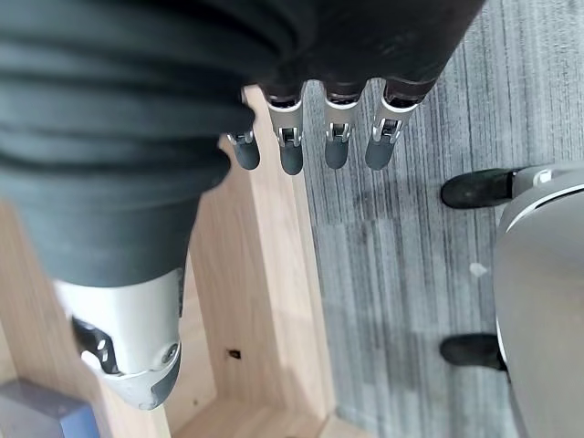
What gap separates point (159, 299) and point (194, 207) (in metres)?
0.023

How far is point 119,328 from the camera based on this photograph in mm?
66

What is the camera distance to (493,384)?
57.3 cm

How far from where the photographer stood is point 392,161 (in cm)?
59.5

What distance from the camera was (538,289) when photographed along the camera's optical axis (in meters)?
0.108

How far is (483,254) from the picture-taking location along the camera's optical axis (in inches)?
21.54

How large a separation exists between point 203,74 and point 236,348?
0.818m

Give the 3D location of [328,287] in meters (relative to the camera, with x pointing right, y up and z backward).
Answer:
(0.124, -0.138, -0.720)

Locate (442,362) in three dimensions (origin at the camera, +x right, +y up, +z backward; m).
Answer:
(0.348, -0.276, -0.615)

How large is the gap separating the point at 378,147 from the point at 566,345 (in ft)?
0.378

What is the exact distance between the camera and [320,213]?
697mm

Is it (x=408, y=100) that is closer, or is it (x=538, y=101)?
(x=408, y=100)

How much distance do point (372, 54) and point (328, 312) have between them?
28.09 inches

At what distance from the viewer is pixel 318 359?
26.68 inches

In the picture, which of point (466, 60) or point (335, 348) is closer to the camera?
point (466, 60)

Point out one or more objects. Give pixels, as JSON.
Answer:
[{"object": "carpet", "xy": [402, 256]}]

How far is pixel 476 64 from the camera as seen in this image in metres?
0.502

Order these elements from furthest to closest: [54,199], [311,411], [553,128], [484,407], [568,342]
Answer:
[311,411], [484,407], [553,128], [568,342], [54,199]
